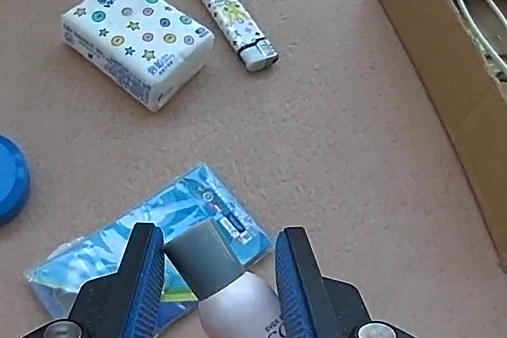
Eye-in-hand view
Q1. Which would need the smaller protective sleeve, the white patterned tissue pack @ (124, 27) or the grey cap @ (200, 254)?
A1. the grey cap

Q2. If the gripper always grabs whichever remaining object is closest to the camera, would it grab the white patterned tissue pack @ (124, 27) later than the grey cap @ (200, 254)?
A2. yes

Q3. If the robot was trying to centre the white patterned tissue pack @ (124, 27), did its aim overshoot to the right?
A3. yes

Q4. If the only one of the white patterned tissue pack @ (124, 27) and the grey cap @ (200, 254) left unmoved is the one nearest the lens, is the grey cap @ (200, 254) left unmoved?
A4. yes

